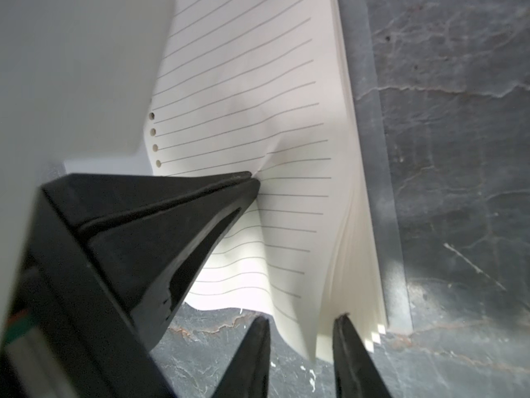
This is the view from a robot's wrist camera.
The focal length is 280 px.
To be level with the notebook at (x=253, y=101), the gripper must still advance 0.073 meters.
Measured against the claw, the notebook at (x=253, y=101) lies left.
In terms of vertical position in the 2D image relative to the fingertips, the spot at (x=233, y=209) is further up.
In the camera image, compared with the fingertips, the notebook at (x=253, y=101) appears higher.
